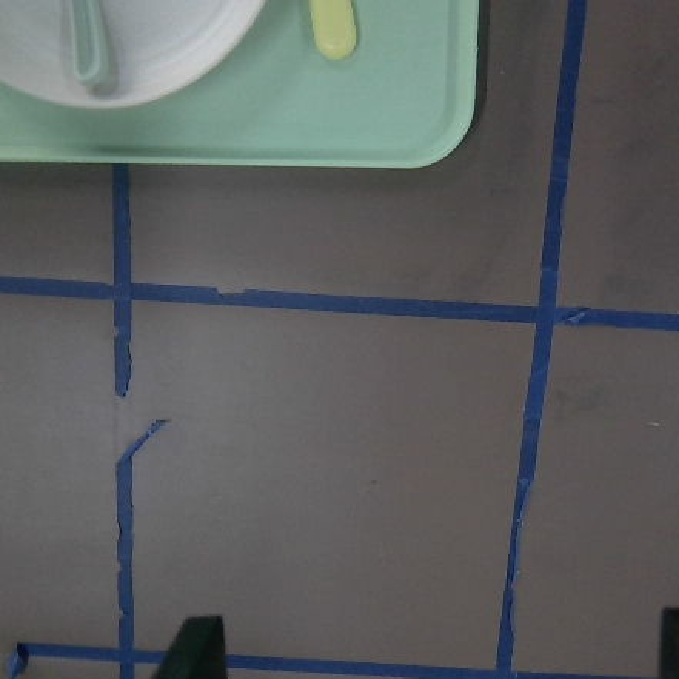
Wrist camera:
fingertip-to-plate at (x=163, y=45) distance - 0.339 m
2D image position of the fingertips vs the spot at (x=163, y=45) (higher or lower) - lower
